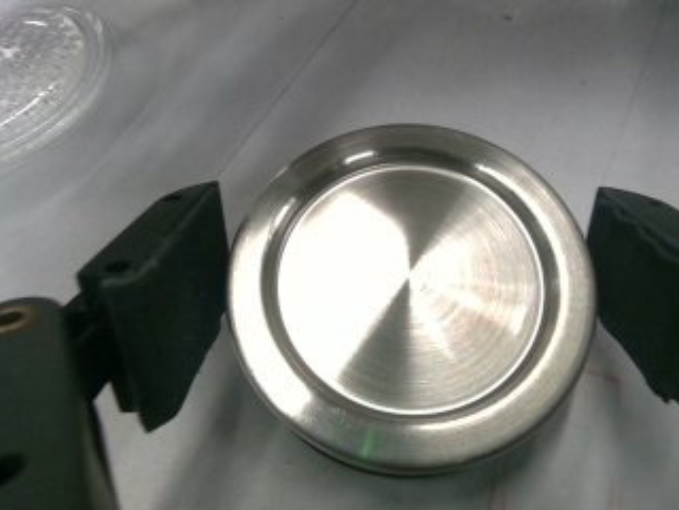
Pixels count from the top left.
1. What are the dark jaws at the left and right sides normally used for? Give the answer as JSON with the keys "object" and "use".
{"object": "gripper jaws", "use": "grasping and holding objects"}
2. What's the distance between the spot at pixel <455, 22> and the spot at pixel <92, 47> (cm)?
11.2 centimetres
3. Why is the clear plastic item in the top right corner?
The clear plastic item is actually in the top left corner, not the top right.
4. Estimate how far from the lens the spot at pixel <92, 47> is. I need it in cm.
14.5 centimetres
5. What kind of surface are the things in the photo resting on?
They are resting on a flat, pale grey or white surface with a few thin lines on it.
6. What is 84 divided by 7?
It is 12.
7. Hey, which is nearer the camera, the spot at pixel <667, 132> or the spot at <410, 296>?
the spot at <410, 296>
8. What is the true 3D distance from the spot at pixel <166, 154> to the spot at <410, 296> (cm)?
8.1 centimetres
